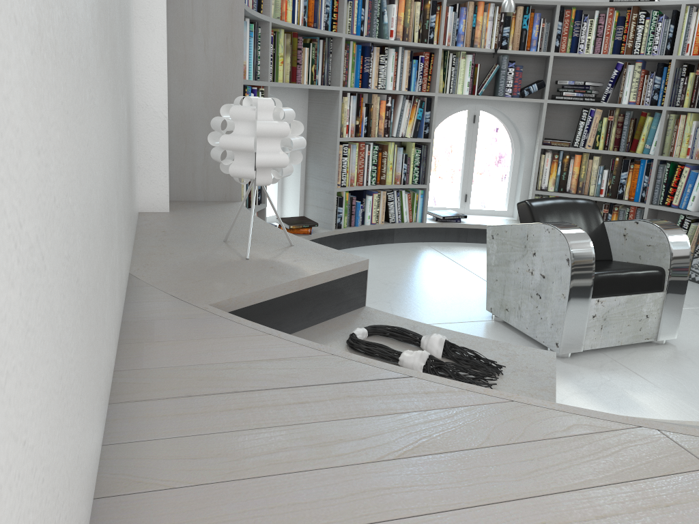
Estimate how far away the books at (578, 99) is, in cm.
516.9
